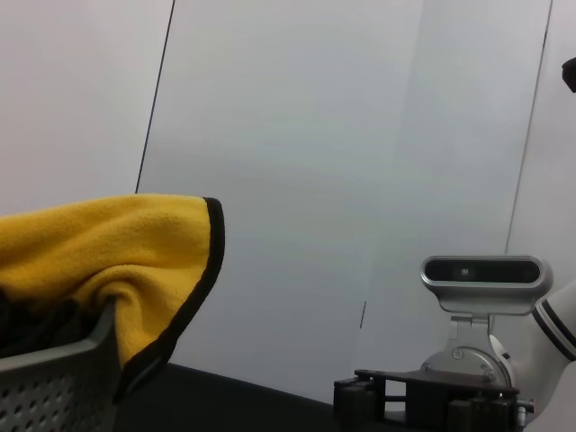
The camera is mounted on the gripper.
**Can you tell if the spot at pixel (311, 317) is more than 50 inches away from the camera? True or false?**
false

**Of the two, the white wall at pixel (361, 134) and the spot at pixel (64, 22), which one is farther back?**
the white wall at pixel (361, 134)

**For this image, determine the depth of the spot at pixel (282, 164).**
32.2 inches

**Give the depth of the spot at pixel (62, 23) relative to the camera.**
24.6 inches

